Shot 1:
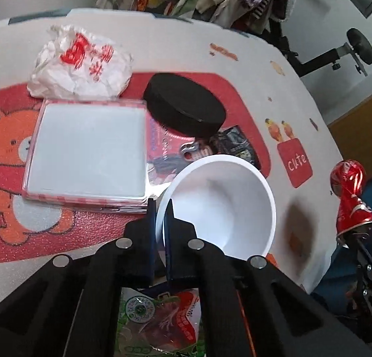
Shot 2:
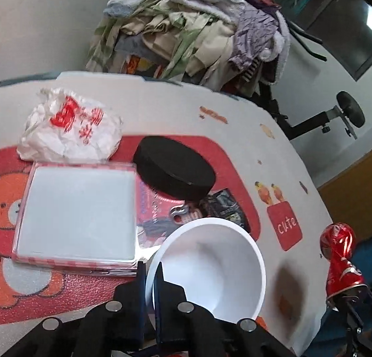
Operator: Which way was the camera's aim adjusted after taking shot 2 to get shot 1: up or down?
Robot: down
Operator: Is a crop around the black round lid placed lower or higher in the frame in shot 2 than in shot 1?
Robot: lower
